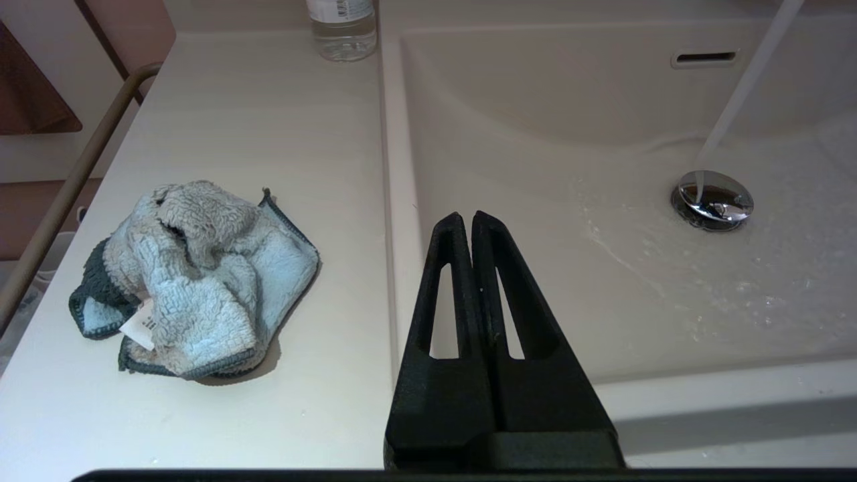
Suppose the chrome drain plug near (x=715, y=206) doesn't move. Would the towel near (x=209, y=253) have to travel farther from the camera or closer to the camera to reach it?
Farther.

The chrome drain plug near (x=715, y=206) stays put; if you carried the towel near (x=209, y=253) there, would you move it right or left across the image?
Right.

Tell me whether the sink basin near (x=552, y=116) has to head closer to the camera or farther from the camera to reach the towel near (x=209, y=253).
Closer.

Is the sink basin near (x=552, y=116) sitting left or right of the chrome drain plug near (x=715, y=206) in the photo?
Left.

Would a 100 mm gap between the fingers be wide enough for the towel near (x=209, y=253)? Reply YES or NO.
NO.

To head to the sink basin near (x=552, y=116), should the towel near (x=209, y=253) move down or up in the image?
Up.

